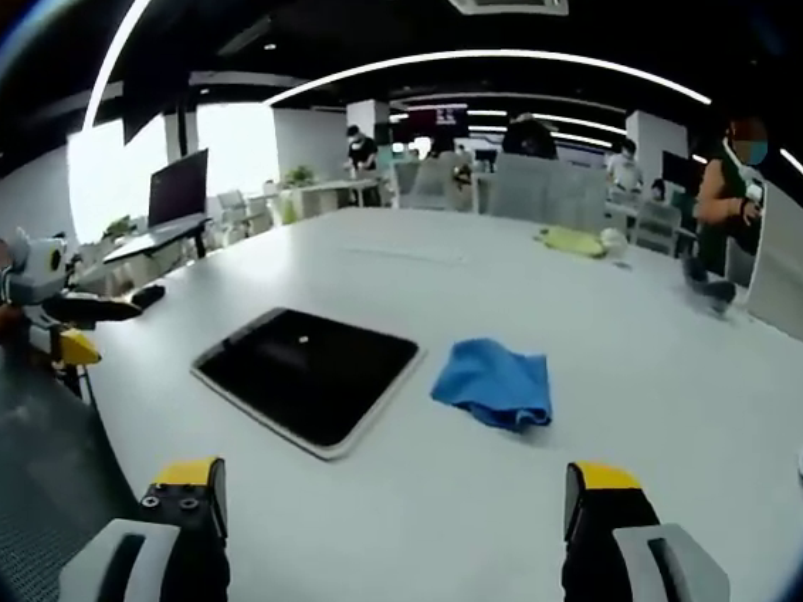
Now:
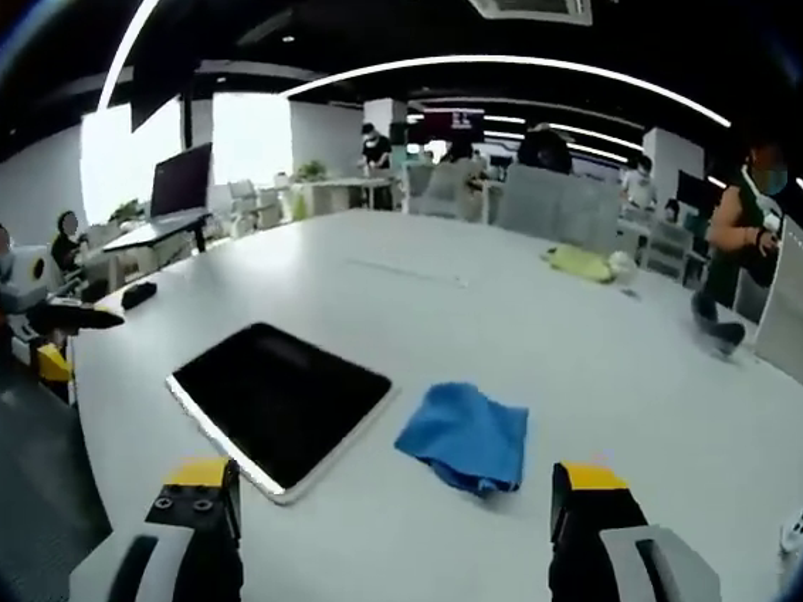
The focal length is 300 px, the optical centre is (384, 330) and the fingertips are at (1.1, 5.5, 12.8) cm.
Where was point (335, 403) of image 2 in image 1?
[364, 371]
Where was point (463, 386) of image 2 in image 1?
[484, 342]
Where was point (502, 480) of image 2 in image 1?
[539, 408]
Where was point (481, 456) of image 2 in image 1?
[513, 395]
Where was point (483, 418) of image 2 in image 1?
[507, 366]
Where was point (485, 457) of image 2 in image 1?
[517, 396]
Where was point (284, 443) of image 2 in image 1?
[323, 408]
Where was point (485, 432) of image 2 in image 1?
[512, 376]
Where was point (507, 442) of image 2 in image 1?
[533, 383]
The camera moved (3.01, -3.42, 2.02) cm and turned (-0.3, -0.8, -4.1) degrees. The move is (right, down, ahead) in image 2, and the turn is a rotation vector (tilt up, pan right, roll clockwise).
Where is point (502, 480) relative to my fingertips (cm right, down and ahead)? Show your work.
Match in image 1: (539, 408)
Lens distortion: too large to triangulate
Estimated depth: about 17.0 cm
Right of the camera: about 7.9 cm
Down from the camera: about 9.9 cm
Offset = (right, down, depth) - fingertips = (7.9, 9.9, 17.0) - (1.1, 5.5, 12.8) = (6.8, 4.4, 4.2) cm
Between the fingers? no
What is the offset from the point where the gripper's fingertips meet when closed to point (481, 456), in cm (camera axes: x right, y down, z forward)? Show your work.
Match in image 1: (513, 395)
Lens distortion: too large to triangulate
Estimated depth: about 19.8 cm
Right of the camera: about 7.1 cm
Down from the camera: about 9.2 cm
Offset = (right, down, depth) - fingertips = (7.1, 9.2, 19.8) - (1.1, 5.5, 12.8) = (6.0, 3.7, 7.0) cm
Between the fingers? no
